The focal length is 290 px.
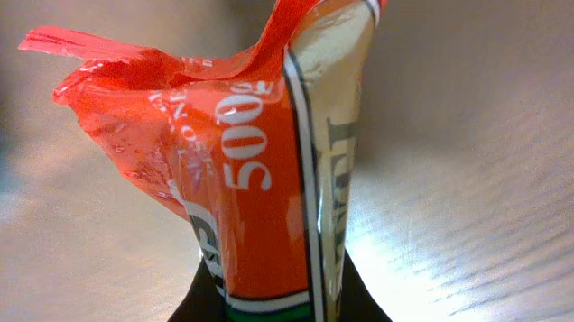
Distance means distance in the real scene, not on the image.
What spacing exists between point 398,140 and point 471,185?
38 mm

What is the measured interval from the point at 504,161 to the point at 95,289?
0.227 metres

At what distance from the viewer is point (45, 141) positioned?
159mm

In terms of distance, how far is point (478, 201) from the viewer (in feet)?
0.426

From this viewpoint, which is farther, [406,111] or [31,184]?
[31,184]

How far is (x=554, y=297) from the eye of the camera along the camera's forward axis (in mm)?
133

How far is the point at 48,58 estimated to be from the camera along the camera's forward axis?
149mm

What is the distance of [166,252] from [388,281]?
0.118 m

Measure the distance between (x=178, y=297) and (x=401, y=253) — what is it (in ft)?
0.405

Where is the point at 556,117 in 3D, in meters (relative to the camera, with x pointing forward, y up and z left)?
(0.119, 0.018, -0.110)

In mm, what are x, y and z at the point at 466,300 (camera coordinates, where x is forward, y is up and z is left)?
(140, -67, -86)

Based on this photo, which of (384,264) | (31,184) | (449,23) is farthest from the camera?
(31,184)

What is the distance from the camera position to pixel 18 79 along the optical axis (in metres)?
0.154

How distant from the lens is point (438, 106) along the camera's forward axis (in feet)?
0.410

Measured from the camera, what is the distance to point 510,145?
0.405 feet

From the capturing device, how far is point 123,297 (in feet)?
0.561

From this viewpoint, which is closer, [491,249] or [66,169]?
[491,249]

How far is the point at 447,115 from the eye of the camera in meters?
0.125

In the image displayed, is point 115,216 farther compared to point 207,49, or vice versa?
point 115,216

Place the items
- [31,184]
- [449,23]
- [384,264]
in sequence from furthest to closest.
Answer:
[31,184] → [384,264] → [449,23]

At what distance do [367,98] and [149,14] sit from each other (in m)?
0.109

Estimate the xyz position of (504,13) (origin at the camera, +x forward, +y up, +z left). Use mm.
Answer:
(115, 58, -86)
